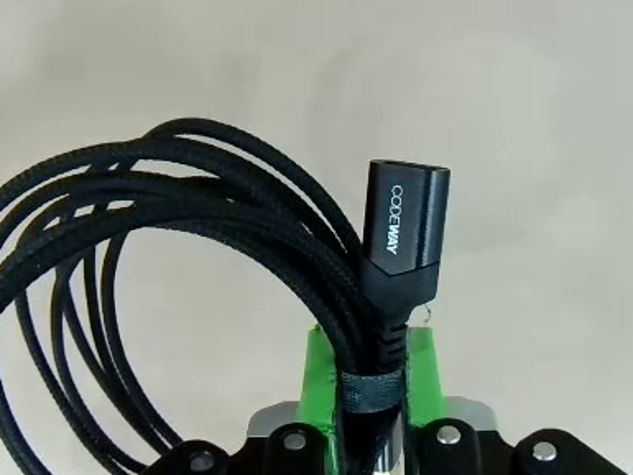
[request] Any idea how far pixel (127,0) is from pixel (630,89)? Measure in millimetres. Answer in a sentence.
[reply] They're about 247 mm apart.
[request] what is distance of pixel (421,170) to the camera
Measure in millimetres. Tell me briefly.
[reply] Estimated at 120 mm.
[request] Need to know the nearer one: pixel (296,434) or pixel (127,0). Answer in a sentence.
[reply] The closer one is pixel (296,434).
